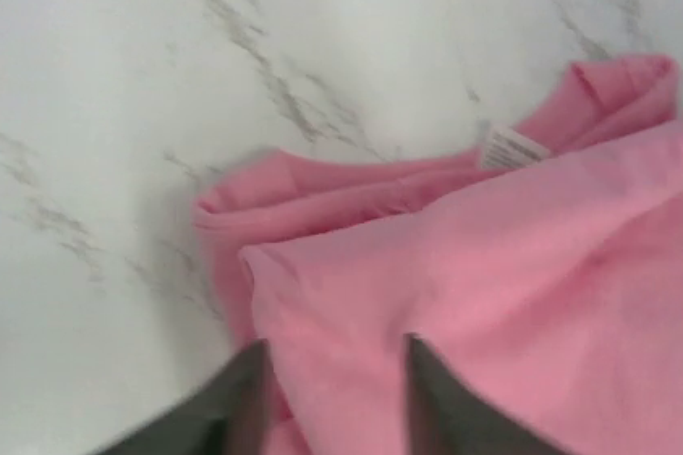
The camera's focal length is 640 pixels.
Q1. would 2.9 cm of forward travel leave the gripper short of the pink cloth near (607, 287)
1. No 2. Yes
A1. 2

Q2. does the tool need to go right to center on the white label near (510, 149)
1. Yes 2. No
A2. 1

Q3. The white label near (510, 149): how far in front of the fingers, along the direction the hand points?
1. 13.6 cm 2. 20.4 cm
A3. 1

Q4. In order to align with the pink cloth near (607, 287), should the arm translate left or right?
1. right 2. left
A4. 1

